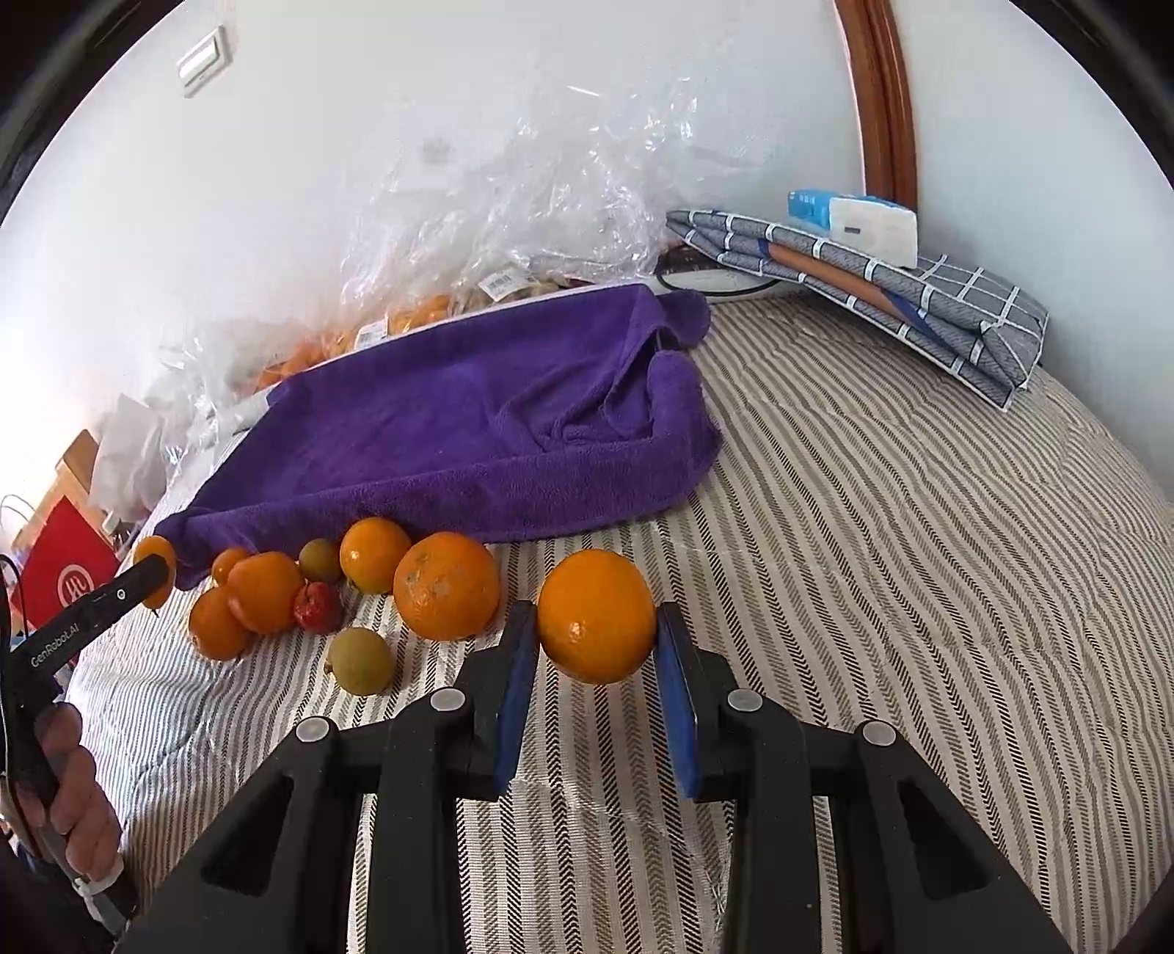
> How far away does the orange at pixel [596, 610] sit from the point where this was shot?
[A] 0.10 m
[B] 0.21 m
[A]
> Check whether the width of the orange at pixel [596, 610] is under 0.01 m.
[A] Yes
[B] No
[B]
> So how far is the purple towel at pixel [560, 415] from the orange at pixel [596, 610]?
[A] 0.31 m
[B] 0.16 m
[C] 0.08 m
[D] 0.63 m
[B]
